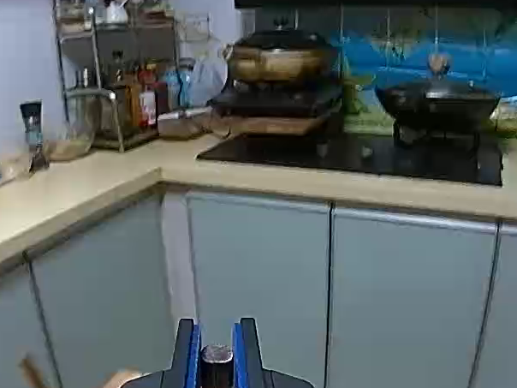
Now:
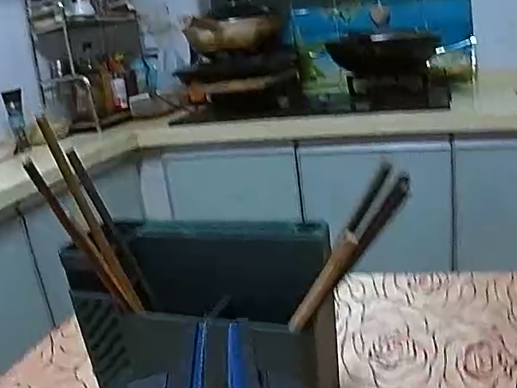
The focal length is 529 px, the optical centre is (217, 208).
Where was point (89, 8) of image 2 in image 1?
[122, 14]
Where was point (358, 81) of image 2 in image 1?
[405, 130]
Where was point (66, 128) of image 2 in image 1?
[87, 144]
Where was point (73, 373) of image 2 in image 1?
out of view
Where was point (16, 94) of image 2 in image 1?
[36, 108]
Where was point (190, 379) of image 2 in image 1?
on the gripper
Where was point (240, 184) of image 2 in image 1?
[267, 236]
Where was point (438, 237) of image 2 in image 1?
[468, 320]
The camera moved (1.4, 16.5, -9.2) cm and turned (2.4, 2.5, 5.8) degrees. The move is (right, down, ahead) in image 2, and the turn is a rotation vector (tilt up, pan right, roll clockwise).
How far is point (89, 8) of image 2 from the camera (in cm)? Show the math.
Same point in image 1: (122, 14)
Lens distortion: too large to triangulate
Estimated depth ≈ 156.4 cm
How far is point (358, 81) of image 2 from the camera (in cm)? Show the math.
Same point in image 1: (405, 130)
Lens distortion: too large to triangulate
Estimated depth ≈ 139.7 cm
